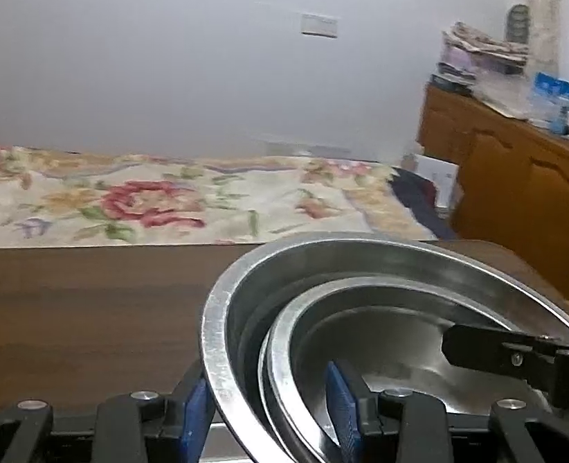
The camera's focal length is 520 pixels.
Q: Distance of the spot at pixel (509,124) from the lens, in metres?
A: Somewhere near 1.853 m.
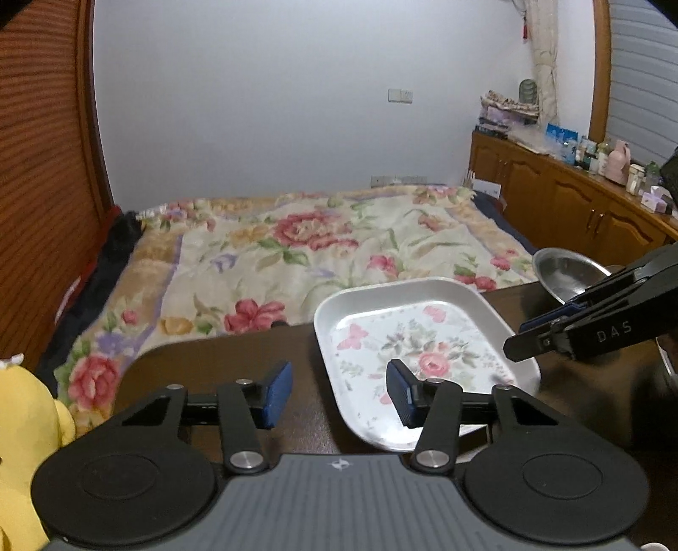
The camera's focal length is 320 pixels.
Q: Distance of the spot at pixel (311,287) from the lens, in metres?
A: Somewhere near 0.753 m.
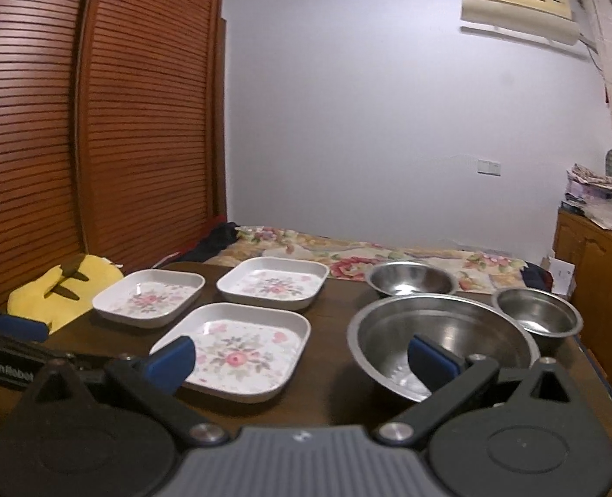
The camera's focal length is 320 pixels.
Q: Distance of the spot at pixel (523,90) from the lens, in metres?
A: Somewhere near 1.639 m.
